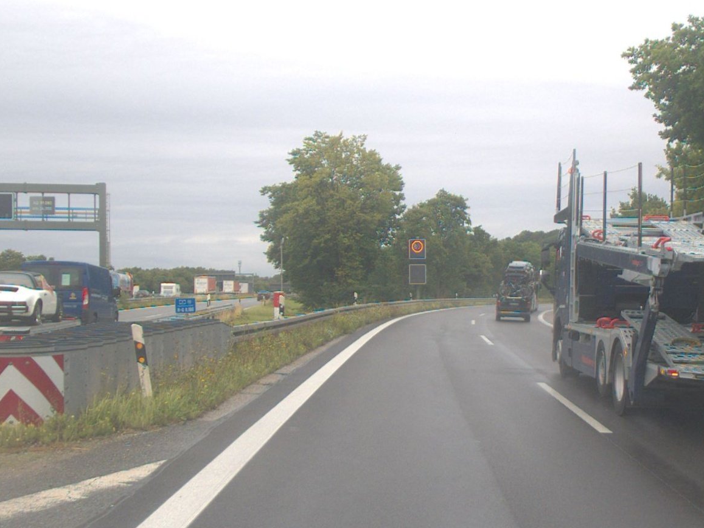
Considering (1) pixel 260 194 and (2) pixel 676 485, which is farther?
(1) pixel 260 194

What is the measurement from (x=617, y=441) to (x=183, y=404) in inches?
189

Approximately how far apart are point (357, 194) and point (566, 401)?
41.0 metres

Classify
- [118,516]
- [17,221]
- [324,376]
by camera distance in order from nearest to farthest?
[118,516]
[324,376]
[17,221]

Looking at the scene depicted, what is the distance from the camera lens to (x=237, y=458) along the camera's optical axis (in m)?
8.86

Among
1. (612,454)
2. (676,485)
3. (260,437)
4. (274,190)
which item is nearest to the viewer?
(676,485)

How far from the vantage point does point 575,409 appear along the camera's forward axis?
13224 mm

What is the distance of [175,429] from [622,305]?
863 centimetres

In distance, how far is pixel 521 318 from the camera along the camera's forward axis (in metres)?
52.8

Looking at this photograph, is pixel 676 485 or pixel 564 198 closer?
pixel 676 485

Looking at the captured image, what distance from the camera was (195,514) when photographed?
667 centimetres

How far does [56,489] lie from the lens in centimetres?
759

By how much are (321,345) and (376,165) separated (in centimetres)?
2804

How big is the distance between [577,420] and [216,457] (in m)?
4.76

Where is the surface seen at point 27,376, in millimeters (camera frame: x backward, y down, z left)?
(-9846, 1057, 3194)

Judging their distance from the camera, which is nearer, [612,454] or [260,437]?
[612,454]

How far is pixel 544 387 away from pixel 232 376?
520cm

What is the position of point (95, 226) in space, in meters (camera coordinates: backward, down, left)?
(-72.15, -2.57, 18.48)

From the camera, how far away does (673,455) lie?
31.5 feet

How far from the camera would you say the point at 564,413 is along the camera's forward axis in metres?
12.9

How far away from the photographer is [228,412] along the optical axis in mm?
11964

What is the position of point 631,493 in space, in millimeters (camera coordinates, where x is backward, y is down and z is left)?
(-7649, 1729, -2219)

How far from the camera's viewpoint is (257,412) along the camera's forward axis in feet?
38.9
